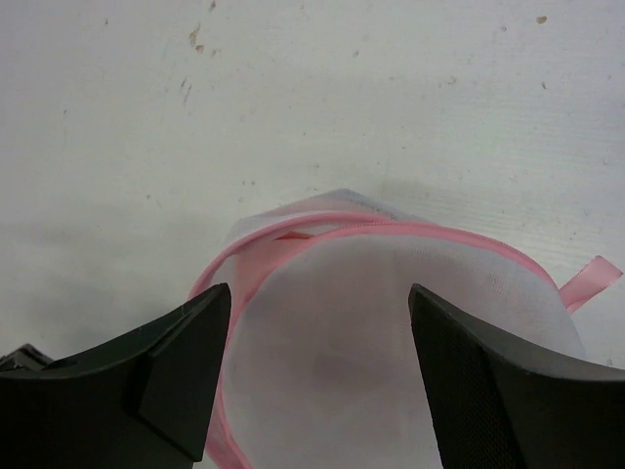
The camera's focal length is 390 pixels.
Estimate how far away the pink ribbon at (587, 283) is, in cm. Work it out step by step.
Real size ≈ 1.7 cm
Edge pixels: (578, 273), (597, 294)
Size in the image = √((597 − 578)² + (294 − 273)²) = 28 px
Distance = focal length × real size ÷ size in the image = 390 × 1.7 ÷ 28 = 23.7 cm
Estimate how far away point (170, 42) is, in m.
0.333
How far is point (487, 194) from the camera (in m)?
0.262
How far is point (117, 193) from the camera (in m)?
0.332
